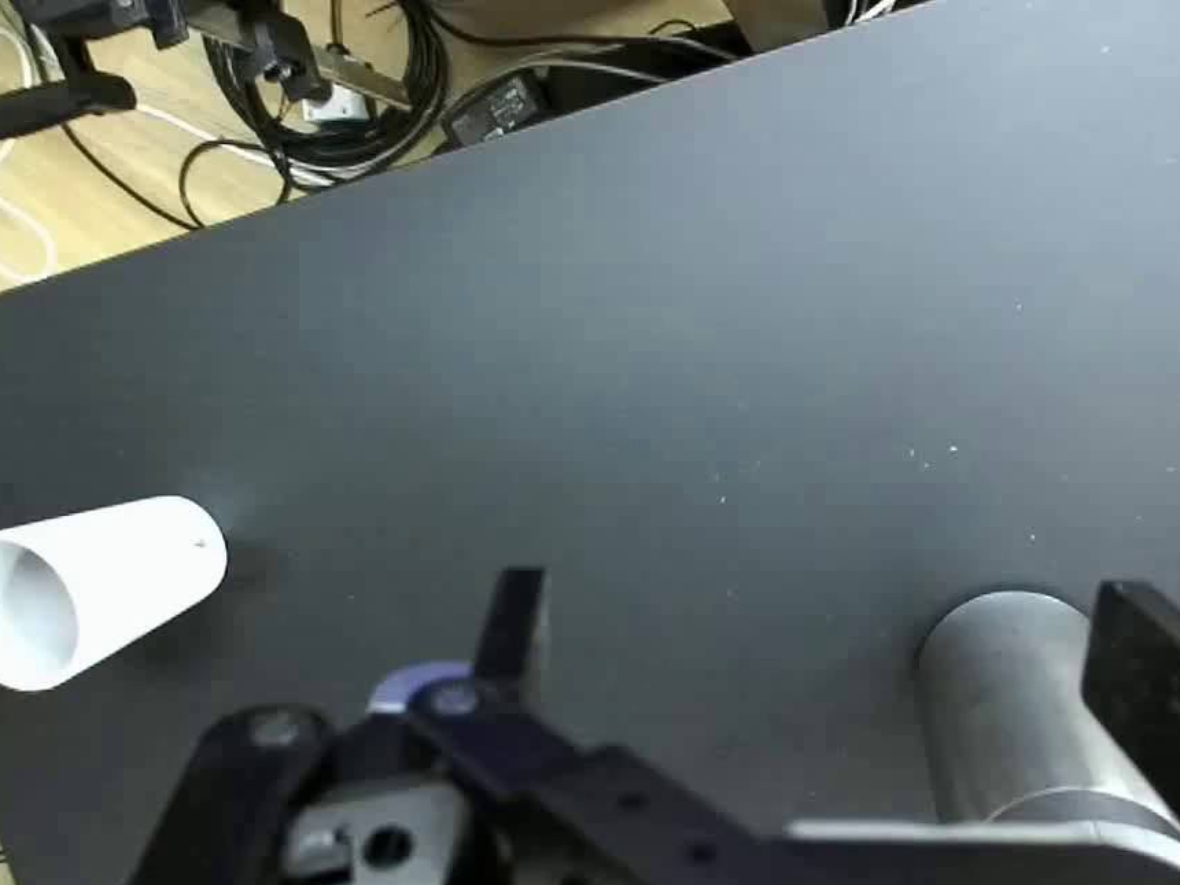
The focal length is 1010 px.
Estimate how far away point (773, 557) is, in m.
0.534
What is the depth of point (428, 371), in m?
0.558
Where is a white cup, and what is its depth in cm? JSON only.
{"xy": [87, 590], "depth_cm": 51.7}
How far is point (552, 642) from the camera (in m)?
0.573
